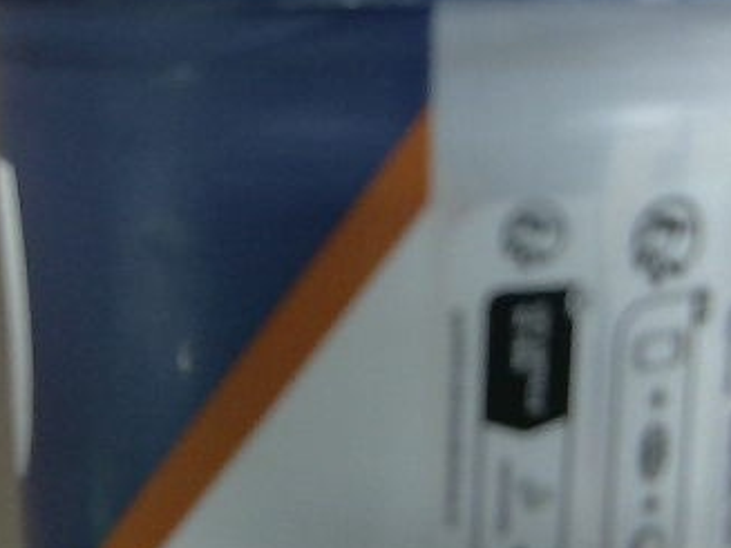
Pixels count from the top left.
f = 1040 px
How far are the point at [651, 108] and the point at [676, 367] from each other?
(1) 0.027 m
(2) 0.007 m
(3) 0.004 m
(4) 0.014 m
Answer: (1)
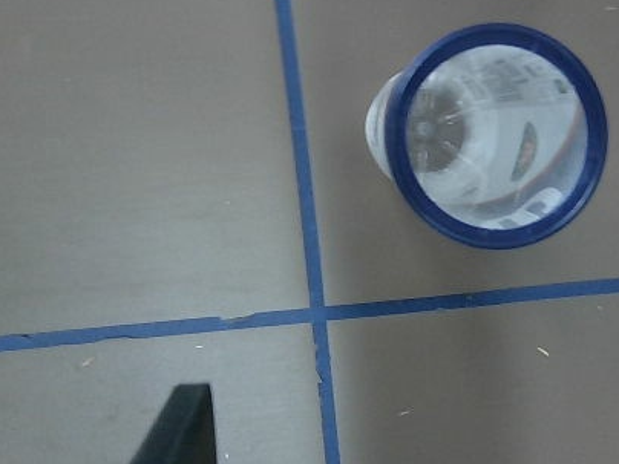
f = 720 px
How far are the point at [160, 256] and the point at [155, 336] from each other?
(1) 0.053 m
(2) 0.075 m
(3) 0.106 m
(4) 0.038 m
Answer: (1)
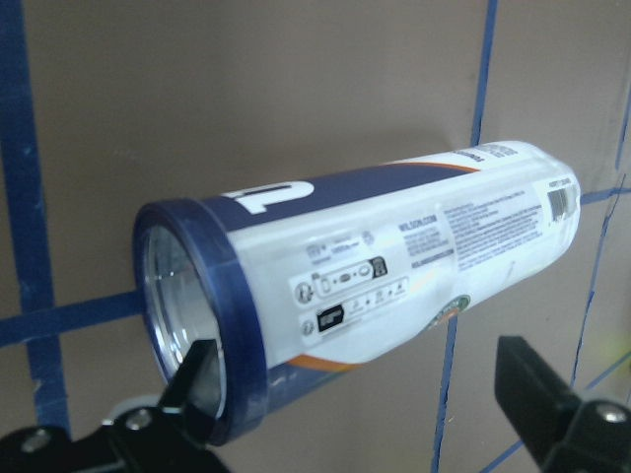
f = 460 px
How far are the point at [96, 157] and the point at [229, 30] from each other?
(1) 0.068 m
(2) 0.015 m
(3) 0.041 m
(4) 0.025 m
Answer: (1)
